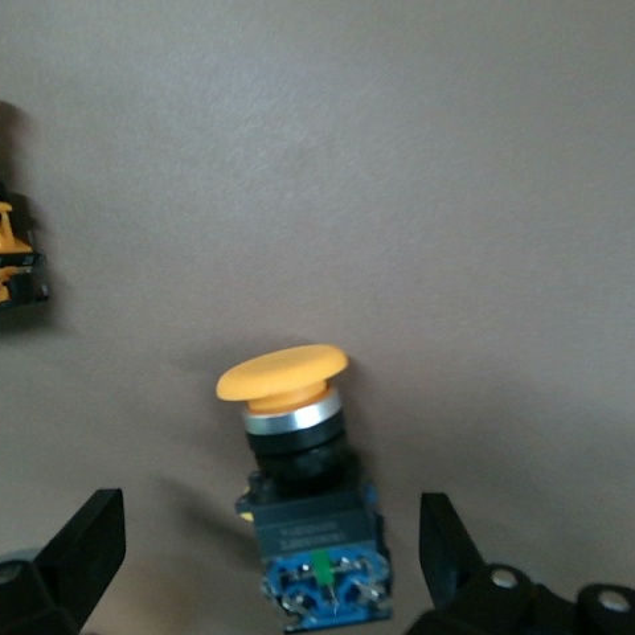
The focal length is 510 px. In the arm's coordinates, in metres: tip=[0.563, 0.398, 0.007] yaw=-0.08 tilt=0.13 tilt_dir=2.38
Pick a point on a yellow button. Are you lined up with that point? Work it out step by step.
Yellow button: at (302, 483)
Spot straight below the gripper: (277, 505)
Offset right in the picture ≈ 0.010 m
Offset up in the picture ≈ 0.014 m
Picture right, in the arm's axes = (cos(yaw), sin(yaw)) = (cos(-0.08), sin(-0.08)) = (0.997, -0.080)
Picture up, in the arm's axes = (-sin(yaw), cos(yaw)) = (0.080, 0.997)
Move = offset right · picture right + offset up · picture up = 0.010 · (0.997, -0.080) + 0.014 · (0.080, 0.997) = (0.011, 0.013) m
Goal = tip + move = (0.563, 0.398) + (0.011, 0.013) = (0.574, 0.411) m
Distance to move = √(0.011² + 0.013²) = 0.017 m
Lined up (within 0.02 m)? 0.017 < 0.02, so yes
